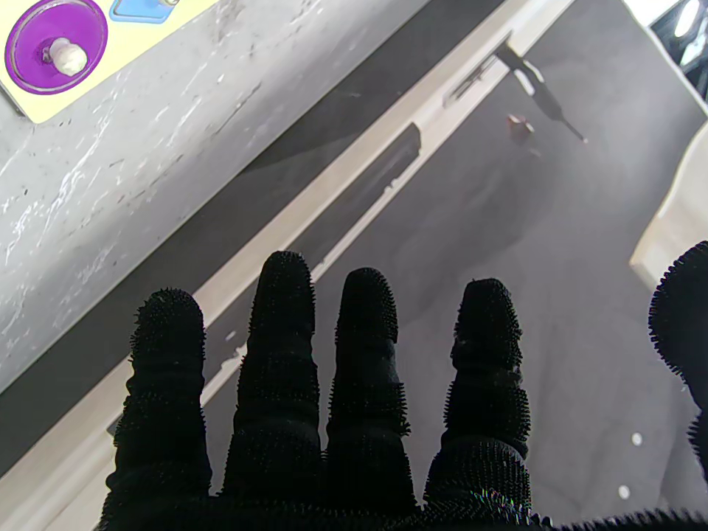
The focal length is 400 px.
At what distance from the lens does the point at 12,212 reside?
0.772 ft

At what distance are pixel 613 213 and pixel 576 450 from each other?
1.479 ft

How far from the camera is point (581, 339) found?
0.698m

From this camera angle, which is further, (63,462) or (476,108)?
(476,108)

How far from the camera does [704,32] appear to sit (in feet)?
10.350

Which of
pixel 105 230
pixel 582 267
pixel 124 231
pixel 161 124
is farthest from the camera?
pixel 582 267

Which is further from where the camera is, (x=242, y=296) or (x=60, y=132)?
(x=242, y=296)

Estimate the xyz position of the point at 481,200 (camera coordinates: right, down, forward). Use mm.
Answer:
(216, -108, 679)

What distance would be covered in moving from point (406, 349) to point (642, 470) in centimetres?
50.1

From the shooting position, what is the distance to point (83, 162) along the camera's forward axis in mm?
257

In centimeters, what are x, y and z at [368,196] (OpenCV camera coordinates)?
(2.2, -10.3, 60.5)

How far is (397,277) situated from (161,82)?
1.332 ft

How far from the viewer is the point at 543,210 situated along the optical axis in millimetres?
723

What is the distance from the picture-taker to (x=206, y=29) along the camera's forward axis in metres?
0.265

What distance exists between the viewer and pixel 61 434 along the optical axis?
41.4cm

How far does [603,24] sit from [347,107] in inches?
27.01

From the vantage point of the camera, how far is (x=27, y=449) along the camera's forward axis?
401mm

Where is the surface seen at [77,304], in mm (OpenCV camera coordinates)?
(-281, 40, 410)

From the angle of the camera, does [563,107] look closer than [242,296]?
No

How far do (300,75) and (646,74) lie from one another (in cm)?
87.6

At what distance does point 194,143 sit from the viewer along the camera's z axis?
14.59 inches

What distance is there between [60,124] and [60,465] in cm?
36.8

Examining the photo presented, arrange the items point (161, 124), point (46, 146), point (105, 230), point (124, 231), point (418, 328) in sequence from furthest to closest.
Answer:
point (418, 328), point (124, 231), point (105, 230), point (161, 124), point (46, 146)
